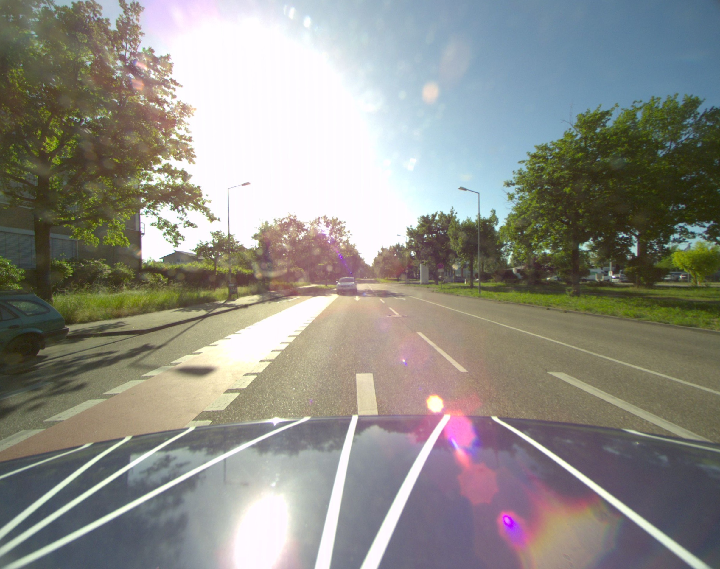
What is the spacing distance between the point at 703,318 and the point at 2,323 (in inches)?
748

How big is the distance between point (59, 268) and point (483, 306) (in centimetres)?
2347

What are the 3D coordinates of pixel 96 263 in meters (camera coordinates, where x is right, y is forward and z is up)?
(-17.49, 17.65, 1.39)

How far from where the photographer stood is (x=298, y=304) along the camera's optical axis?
1756cm

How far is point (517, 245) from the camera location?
56.5 feet

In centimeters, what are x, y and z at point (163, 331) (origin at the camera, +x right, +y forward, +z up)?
(-669, 911, -159)

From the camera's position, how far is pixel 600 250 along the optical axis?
13053mm

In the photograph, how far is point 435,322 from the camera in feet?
32.3

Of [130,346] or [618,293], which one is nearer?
[130,346]

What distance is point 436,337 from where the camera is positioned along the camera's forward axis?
7425 millimetres

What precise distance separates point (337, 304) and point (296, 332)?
8.01 m

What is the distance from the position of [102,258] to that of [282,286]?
17.5 metres

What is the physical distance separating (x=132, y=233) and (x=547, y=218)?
3170 centimetres

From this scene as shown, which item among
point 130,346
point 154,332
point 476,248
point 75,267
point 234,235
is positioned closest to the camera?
point 130,346

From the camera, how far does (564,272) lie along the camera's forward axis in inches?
1077

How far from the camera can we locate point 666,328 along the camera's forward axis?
346 inches

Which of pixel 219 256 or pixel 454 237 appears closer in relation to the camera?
pixel 219 256

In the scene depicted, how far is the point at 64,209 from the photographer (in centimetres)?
1028

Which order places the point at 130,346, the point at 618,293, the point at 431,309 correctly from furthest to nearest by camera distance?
the point at 618,293, the point at 431,309, the point at 130,346

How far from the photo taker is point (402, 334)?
25.6 ft

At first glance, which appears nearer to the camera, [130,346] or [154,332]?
[130,346]

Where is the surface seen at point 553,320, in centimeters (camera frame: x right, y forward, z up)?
(750, 1066, -139)

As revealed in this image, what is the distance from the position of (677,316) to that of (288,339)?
524 inches
